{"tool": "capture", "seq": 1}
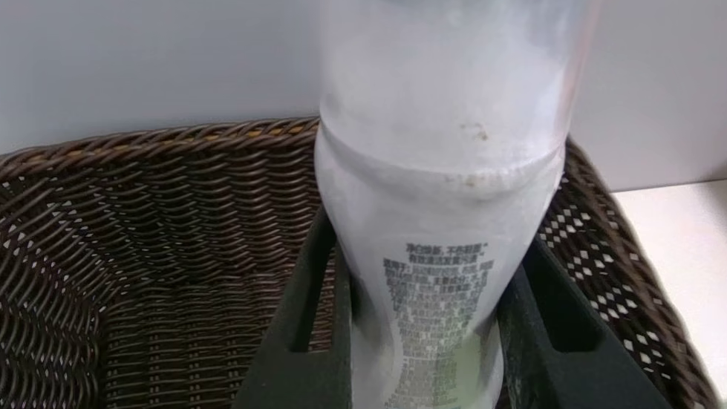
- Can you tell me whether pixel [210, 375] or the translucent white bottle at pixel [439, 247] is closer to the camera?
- The translucent white bottle at pixel [439, 247].
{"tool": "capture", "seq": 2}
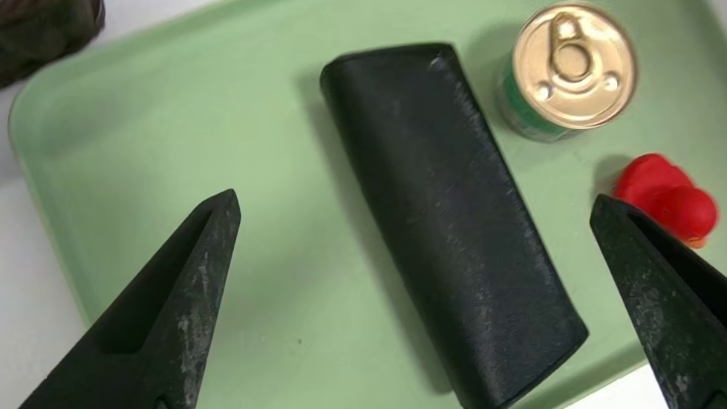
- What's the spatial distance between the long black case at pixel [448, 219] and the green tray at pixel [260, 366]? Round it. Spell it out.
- Twelve centimetres.
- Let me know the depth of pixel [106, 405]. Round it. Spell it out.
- Seven centimetres.
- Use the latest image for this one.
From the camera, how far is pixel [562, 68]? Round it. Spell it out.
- Twenty-four centimetres.
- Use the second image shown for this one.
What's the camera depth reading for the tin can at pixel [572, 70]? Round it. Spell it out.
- Twenty-four centimetres.
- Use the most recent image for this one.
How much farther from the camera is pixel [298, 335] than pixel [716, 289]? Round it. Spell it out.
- Sixteen centimetres.
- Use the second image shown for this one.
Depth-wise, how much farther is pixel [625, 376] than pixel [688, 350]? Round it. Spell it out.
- Seventeen centimetres.
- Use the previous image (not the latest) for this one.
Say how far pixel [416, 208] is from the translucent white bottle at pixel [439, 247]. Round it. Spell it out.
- One centimetre.
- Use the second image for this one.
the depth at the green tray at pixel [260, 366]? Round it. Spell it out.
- Twenty-four centimetres.
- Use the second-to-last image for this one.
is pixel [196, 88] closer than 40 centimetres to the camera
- Yes.
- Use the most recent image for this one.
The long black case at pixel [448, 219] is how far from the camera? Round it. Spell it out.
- Twenty-two centimetres.
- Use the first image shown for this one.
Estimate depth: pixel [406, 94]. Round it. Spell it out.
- Nine centimetres.
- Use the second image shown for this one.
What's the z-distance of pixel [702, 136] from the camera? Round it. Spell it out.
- Twenty-seven centimetres.
